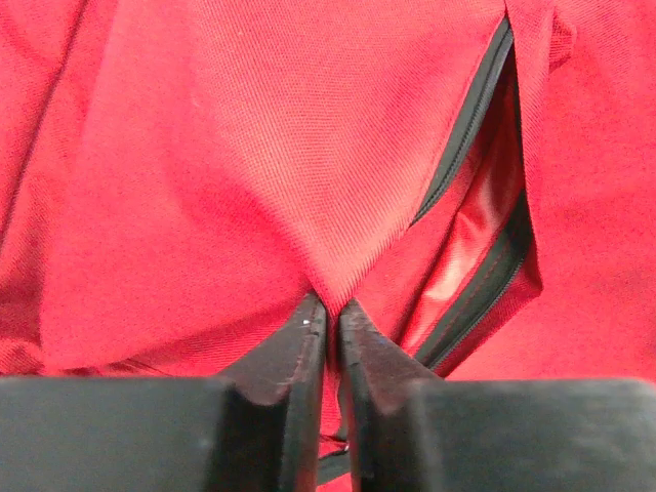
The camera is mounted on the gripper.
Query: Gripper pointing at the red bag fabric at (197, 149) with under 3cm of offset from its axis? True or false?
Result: false
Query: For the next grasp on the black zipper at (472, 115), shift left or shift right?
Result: Looks like right.
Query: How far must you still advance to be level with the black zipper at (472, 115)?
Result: 6.7cm more.
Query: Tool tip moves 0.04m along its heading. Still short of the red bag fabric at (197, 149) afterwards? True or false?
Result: true
